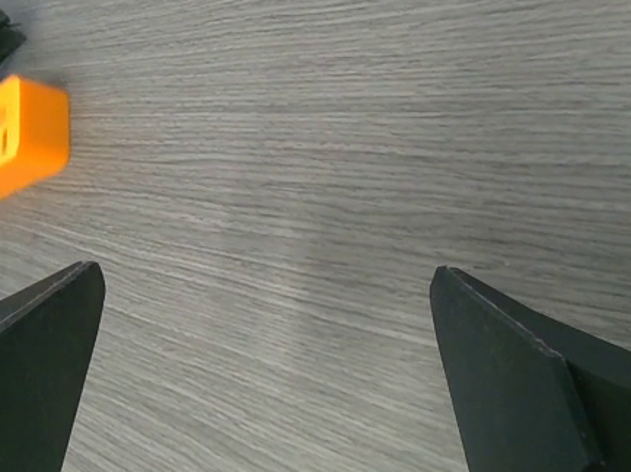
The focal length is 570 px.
Operator: is the gripper right of the orange power strip at (x=18, y=124)
(Y/N)
Robot: Y
Operator: How far does the arm still need to advance before the fingertips are even with the orange power strip at (x=18, y=124)? Reply in plain English.
Robot: 5.7 in in the pointing direction.
